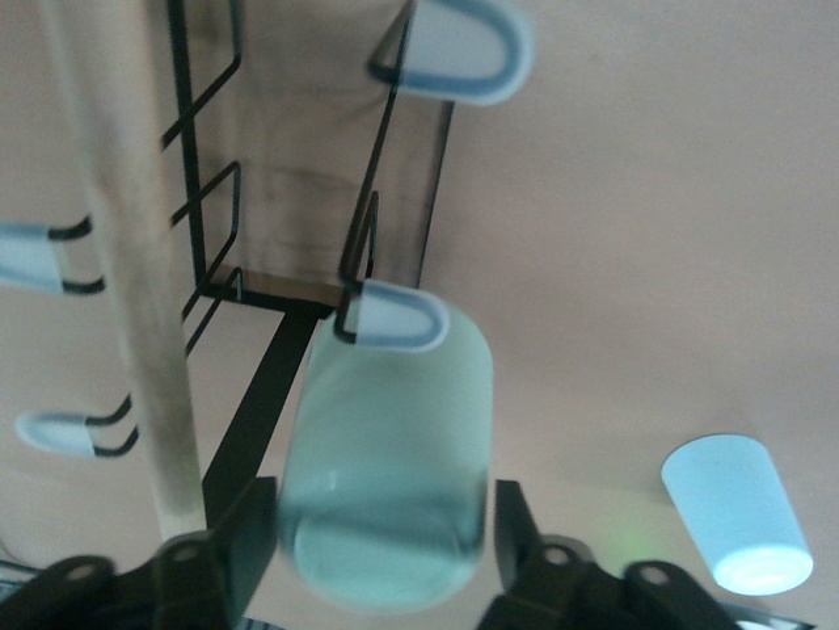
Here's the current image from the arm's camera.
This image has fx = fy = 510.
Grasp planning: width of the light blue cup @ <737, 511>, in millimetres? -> about 66 millimetres
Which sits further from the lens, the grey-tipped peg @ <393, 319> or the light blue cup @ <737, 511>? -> the light blue cup
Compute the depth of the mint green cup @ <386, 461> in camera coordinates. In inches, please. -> about 5.0 inches
